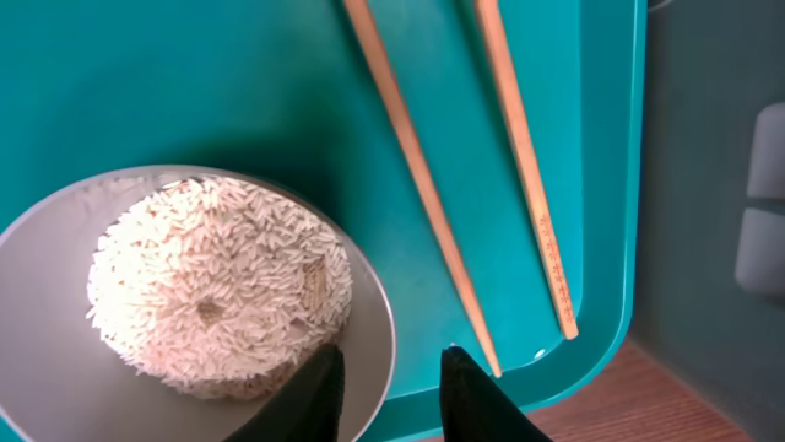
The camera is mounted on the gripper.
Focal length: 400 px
What left/right and up/down correction puts the teal tray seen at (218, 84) dead ahead of the jaws?
A) 6.1 cm to the right / 5.5 cm down
B) 6.1 cm to the left / 5.5 cm up
C) 6.1 cm to the right / 5.5 cm up
D) 6.1 cm to the left / 5.5 cm down
-> B
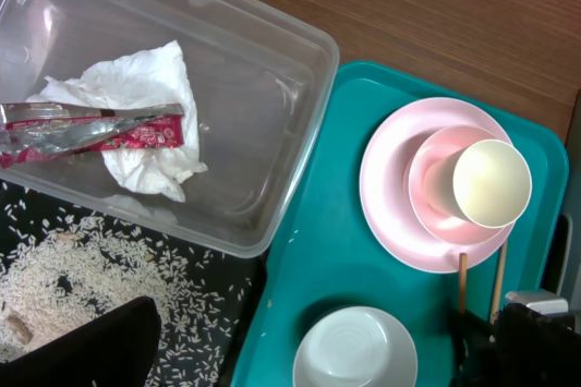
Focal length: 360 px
What left/right and up/down correction puts the white bowl seen at (356, 352) dead ahead of the jaws?
A) 2.8 cm to the right / 24.5 cm down
B) 2.8 cm to the left / 24.5 cm down
C) 2.8 cm to the left / 24.5 cm up
D) 2.8 cm to the right / 24.5 cm up
-> A
